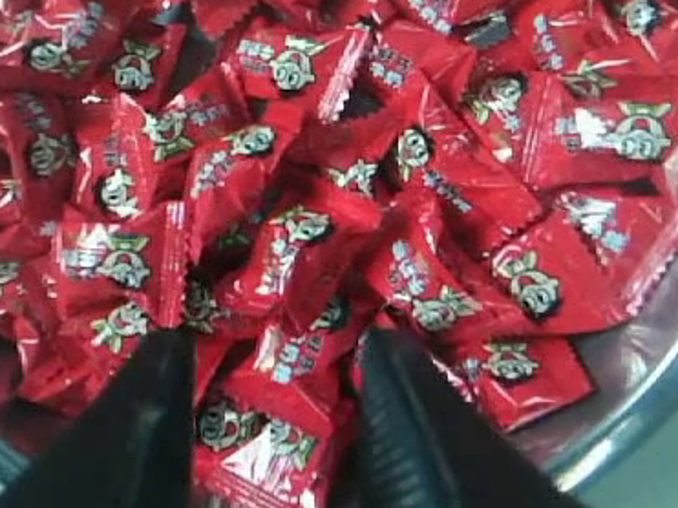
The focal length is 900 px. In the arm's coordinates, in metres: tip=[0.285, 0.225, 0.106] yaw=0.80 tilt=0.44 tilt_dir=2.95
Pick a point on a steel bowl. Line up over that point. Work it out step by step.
Steel bowl: pixel (653, 360)
Spot straight below the gripper: (378, 289)
Error right in the image ≈ 0.061 m
Error up in the image ≈ -0.010 m
Image right, in the arm's axes = (cos(yaw), sin(yaw)) = (cos(0.80), sin(0.80)) = (0.697, 0.717)
Image up, in the arm's axes = (-sin(yaw), cos(yaw)) = (-0.717, 0.697)
Move = error right × image right + error up × image up = 0.061 × (0.697, 0.717) + (-0.010) × (-0.717, 0.697) = (0.050, 0.037) m
New position = tip + move = (0.285, 0.225) + (0.050, 0.037) = (0.335, 0.262) m
Distance to move = √(0.050² + 0.037²) = 0.062 m
Lined up before moving (within 0.02 m)? 0.062 ≥ 0.02, so no
